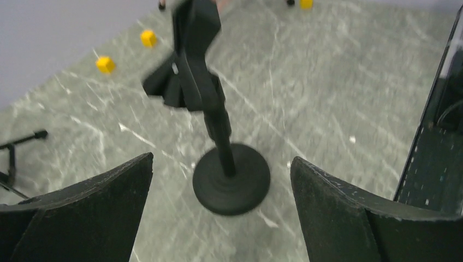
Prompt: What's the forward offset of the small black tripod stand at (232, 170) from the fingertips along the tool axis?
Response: About 7.8 cm, forward only.

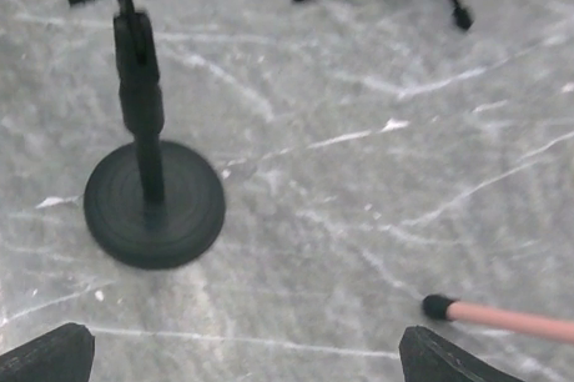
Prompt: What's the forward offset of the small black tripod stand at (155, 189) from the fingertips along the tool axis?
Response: About 21.8 cm, forward only.

